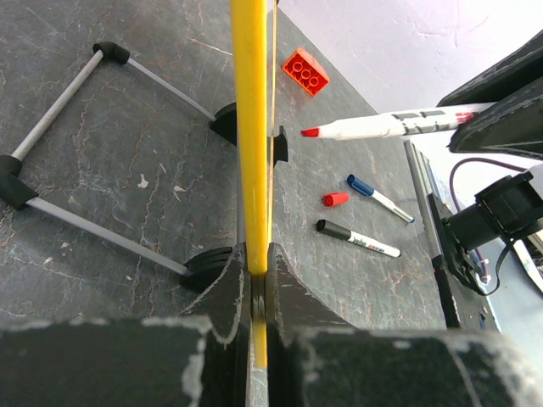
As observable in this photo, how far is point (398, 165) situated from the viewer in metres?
0.651

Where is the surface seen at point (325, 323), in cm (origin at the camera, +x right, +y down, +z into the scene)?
(1.1, 2.5, 7.6)

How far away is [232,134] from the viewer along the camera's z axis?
30.6 cm

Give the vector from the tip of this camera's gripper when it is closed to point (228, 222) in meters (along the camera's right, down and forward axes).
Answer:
(-0.025, -0.006, 0.106)

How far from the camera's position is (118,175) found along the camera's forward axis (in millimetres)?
210

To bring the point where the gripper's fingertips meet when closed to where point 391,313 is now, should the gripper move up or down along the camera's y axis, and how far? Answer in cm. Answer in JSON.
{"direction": "down", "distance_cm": 8.3}

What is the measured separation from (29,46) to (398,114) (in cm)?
21.6

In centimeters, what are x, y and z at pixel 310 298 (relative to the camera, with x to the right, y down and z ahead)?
(1.0, 2.4, 9.3)

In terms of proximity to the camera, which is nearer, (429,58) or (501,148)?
(501,148)

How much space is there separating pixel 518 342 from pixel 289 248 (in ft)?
1.635

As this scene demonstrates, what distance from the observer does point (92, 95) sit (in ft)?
0.756

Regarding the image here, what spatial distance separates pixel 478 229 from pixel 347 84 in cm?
35.7

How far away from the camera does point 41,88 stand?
0.205m

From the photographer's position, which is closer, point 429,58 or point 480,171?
point 429,58

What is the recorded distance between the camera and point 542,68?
0.157 metres

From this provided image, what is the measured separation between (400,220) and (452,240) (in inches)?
5.36

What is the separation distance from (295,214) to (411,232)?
0.253 metres

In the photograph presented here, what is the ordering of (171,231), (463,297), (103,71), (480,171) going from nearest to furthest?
(171,231) → (103,71) → (463,297) → (480,171)

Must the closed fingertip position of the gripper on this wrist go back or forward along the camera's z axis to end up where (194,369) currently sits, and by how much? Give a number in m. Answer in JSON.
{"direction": "back", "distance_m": 0.115}

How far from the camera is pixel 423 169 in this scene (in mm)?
774

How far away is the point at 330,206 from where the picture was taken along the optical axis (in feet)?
1.209

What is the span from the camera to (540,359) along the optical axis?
23.52 inches

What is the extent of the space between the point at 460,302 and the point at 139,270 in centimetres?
43.6

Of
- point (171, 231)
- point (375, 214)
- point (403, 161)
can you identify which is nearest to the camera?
point (171, 231)

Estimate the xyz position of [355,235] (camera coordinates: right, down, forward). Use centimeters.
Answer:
(8.1, 3.1, 35.8)

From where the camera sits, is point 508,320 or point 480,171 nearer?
point 508,320

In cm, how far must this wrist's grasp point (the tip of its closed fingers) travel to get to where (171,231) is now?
8.5
